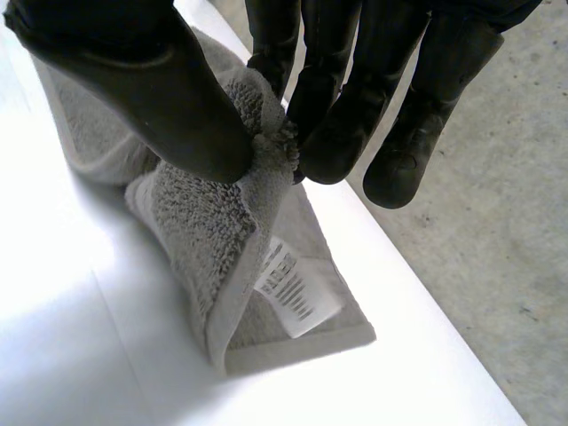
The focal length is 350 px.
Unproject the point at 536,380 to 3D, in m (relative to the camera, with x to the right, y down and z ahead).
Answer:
(0.397, 0.265, 0.538)

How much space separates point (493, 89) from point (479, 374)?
45.4cm

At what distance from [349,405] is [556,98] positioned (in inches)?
20.75

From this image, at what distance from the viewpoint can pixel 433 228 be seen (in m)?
0.616

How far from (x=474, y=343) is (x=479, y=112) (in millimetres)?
385

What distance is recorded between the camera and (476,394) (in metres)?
0.484

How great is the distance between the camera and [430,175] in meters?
0.616

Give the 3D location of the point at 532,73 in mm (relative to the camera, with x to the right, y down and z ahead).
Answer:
(383, -208, 526)

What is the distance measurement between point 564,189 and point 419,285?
25.9cm

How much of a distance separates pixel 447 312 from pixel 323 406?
1.371 feet

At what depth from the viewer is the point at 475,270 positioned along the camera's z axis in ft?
1.905

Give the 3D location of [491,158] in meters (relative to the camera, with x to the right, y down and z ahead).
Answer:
(0.341, -0.084, 0.562)

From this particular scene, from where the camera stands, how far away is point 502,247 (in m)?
0.557

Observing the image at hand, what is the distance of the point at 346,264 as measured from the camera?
1.586 ft

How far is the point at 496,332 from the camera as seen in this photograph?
56.6cm

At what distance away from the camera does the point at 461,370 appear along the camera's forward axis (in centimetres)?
50.3

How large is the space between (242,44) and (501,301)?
767 millimetres

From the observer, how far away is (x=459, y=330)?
59.7 centimetres
